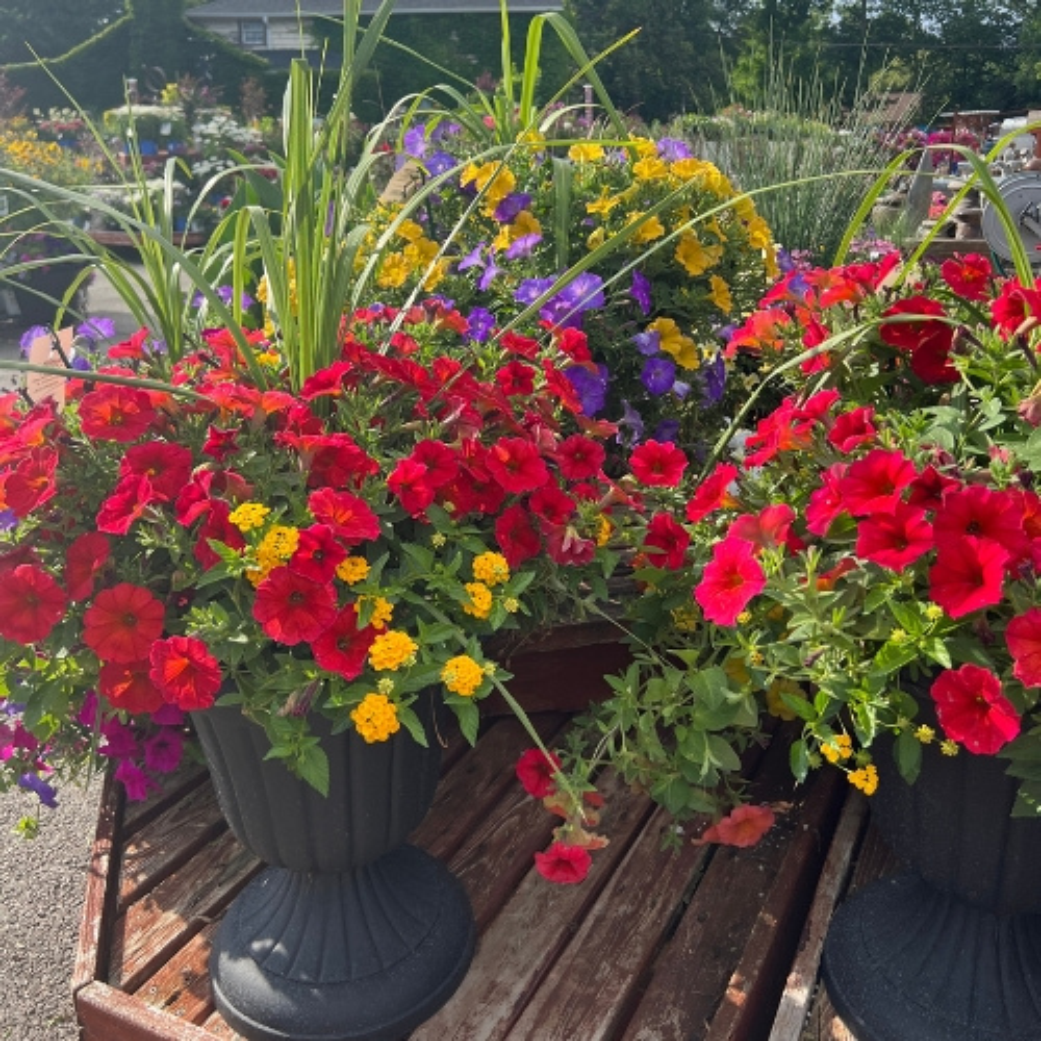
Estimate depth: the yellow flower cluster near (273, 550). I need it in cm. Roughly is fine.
approximately 114 cm
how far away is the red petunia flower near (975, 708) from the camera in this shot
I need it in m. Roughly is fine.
approximately 1.11 m
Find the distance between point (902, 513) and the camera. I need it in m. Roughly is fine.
approximately 1.12 m
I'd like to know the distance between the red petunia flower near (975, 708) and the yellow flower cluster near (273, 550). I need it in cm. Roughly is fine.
approximately 50 cm
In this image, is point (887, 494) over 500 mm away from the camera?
yes
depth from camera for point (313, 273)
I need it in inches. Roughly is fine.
approximately 50 in
